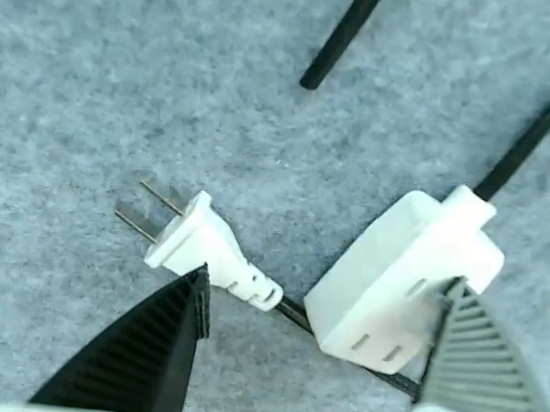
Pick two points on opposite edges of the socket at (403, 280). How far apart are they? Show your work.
Physical size ≈ 5.8 cm
Edges: (329, 354), (484, 201)
Size in the image = √((484 − 329)² + (354 − 201)²) = 218 px
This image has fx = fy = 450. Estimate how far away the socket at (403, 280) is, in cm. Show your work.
Distance from the camera = focal length × physical size / size in the image = 450 × 5.8 / 218 = 12.0 cm
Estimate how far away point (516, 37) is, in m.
0.10
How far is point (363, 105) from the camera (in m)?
0.11
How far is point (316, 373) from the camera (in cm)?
16.8
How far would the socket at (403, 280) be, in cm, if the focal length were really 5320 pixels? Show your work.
Distance from the camera = focal length × physical size / size in the image = 5320 × 5.8 / 218 = 141.5 cm
